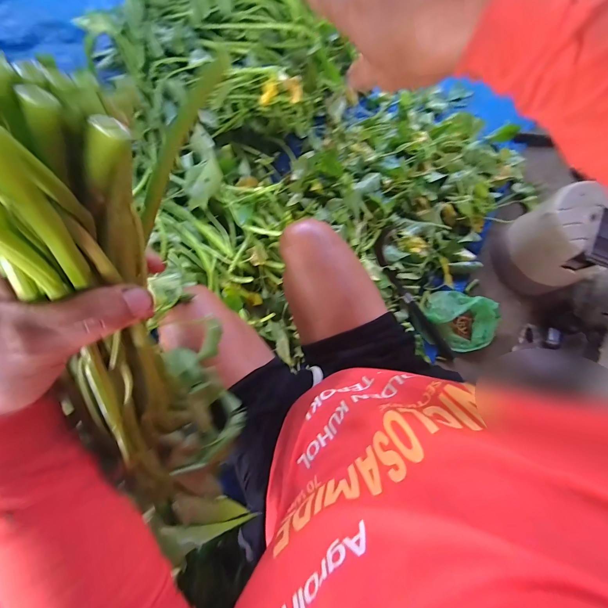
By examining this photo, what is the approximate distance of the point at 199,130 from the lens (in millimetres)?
906

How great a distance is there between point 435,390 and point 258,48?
41.56 inches

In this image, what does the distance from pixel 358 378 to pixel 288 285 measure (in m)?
0.22

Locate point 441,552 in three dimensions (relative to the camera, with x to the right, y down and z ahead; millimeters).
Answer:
(78, 140, 174)

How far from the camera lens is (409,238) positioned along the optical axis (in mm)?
955

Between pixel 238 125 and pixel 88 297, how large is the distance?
93.5 centimetres

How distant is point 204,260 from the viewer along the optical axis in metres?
0.79

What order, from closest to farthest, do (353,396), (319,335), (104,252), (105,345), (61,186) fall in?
(61,186) → (104,252) → (105,345) → (353,396) → (319,335)

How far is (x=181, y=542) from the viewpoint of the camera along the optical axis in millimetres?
331

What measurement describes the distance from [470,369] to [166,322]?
84.8 centimetres

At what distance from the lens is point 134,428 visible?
261mm

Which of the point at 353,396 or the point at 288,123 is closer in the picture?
the point at 353,396

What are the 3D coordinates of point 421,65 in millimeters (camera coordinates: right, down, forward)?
(81, -165, 214)

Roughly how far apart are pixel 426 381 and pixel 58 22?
182.3 centimetres

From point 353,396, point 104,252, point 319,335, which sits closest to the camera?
point 104,252

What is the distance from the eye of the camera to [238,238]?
849mm

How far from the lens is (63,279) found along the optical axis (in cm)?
17.2

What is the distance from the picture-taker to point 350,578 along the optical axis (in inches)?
7.82

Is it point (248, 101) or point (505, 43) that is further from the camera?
point (248, 101)

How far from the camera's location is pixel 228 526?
0.39 m

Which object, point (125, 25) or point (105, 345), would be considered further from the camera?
point (125, 25)

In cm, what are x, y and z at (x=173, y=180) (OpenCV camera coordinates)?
(-37.7, -35.7, 88.9)

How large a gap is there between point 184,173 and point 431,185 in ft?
2.51
